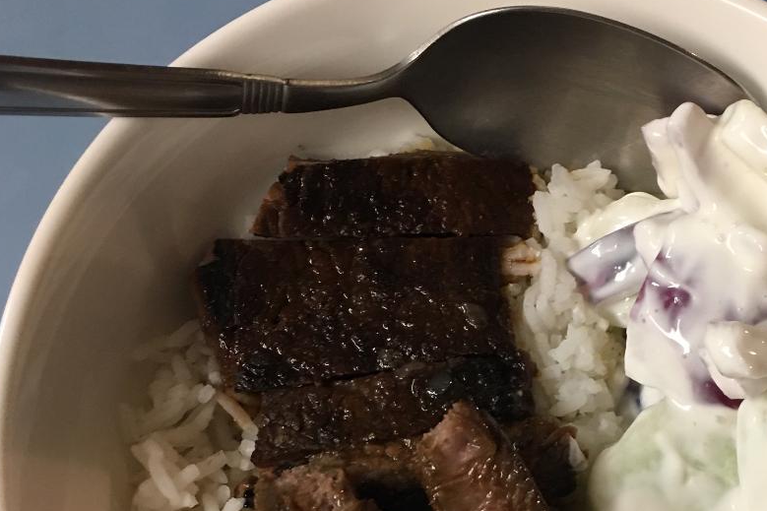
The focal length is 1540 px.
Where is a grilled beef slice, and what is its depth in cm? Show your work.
Position in the image: (349, 306)
Edges: (202, 314), (502, 297)
Size in the image = sqrt((502 - 202)**2 + (314 - 297)**2) = 300 px
Actual size ~ 5.1 cm
Depth = focal length * actual size / size in the image = 1540 * 5.1 / 300 = 26.2 cm
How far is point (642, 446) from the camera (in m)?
0.25
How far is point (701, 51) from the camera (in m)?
0.24
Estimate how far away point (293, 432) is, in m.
0.26
